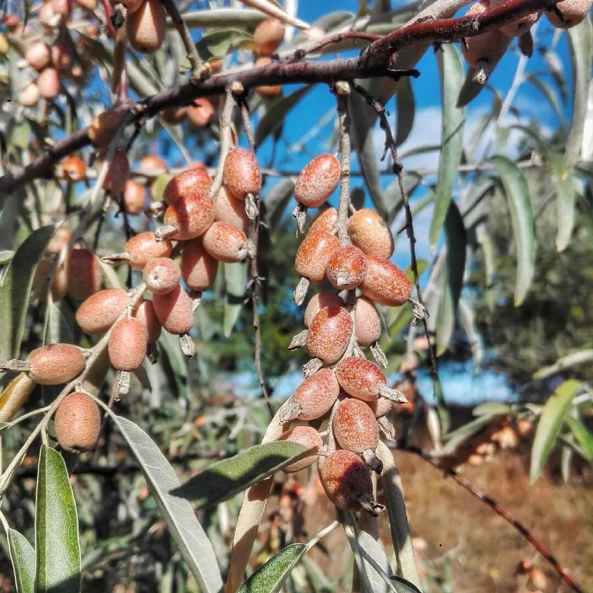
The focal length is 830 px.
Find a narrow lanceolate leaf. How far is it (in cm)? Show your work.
Position in the image: (447, 135)
Edges: (434, 250), (453, 45)
Span in the image = sqrt((453 - 434)**2 + (250 - 45)**2) = 206 px
Physical span ~ 5.7 cm
Distance = focal length * physical span / span in the image = 830 * 5.7 / 206 = 23.0 cm
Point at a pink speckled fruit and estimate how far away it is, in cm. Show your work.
Position in the image: (330, 334)
Edges: (321, 360), (339, 306)
Span in the image = sqrt((339 - 321)**2 + (360 - 306)**2) = 57 px
Physical span ~ 1.0 cm
Distance = focal length * physical span / span in the image = 830 * 1.0 / 57 = 14.6 cm
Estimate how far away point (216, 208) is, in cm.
18.1
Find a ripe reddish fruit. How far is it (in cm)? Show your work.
Position in the image: (348, 482)
Edges: (327, 457), (375, 516)
Span in the image = sqrt((375 - 327)**2 + (516 - 457)**2) = 76 px
Physical span ~ 1.3 cm
Distance = focal length * physical span / span in the image = 830 * 1.3 / 76 = 14.2 cm
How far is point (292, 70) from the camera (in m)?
0.191
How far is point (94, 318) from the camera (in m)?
0.173
